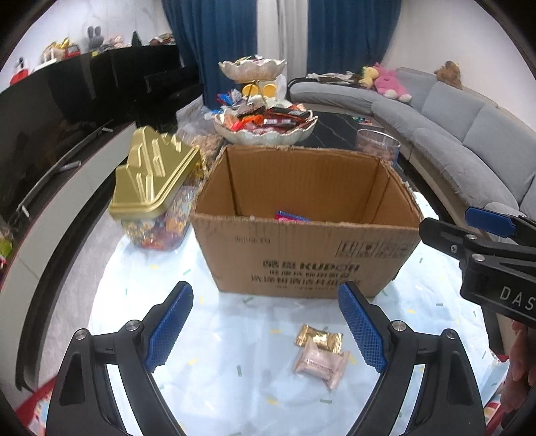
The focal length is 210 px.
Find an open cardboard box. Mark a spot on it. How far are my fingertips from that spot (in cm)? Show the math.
Where the fingertips would meet: pixel (265, 281), depth ≈ 13.1 cm
Open cardboard box: pixel (302, 255), depth ≈ 19.5 cm
Ahead = object depth - fingertip depth = 19.5 - 13.1 = 6.4 cm
Right of the fingertips ≈ 3.5 cm
Down from the fingertips ≈ -0.9 cm
Straight-line distance = √(ahead² + right² + down²) = √(6.4² + 3.5² + (-0.9)²) = 7.3 cm
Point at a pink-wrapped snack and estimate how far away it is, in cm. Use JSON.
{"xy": [320, 364], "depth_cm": 19.0}
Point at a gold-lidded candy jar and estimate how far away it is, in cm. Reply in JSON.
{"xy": [151, 188], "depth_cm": 27.3}
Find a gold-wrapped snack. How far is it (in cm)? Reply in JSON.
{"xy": [318, 337], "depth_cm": 22.9}
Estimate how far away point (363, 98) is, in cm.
146.0
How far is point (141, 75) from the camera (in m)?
1.305
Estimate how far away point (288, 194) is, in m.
0.322
